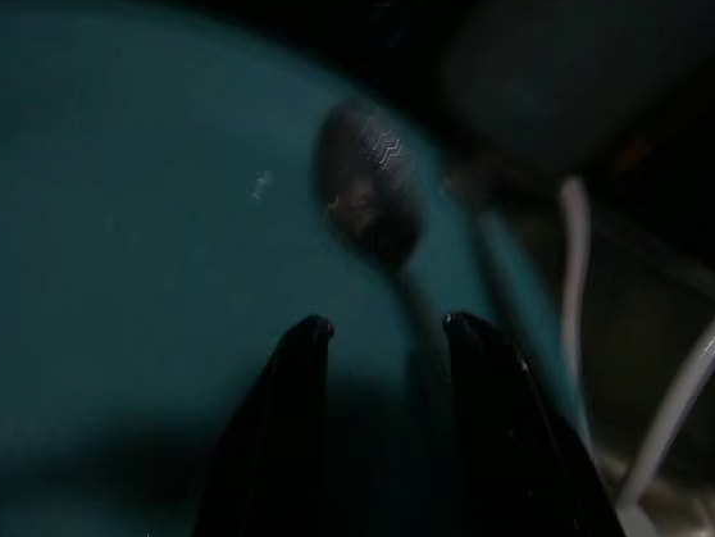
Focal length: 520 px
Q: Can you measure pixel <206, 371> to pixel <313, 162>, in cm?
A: approx. 7.9 centimetres
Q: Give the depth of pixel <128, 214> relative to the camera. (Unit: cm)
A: approx. 13.7 centimetres
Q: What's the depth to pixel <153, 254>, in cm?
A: approx. 13.6 centimetres
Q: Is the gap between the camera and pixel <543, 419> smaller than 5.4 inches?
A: yes
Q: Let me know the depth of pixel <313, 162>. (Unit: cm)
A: approx. 17.1 centimetres
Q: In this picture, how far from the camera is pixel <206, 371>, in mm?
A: approx. 124 millimetres
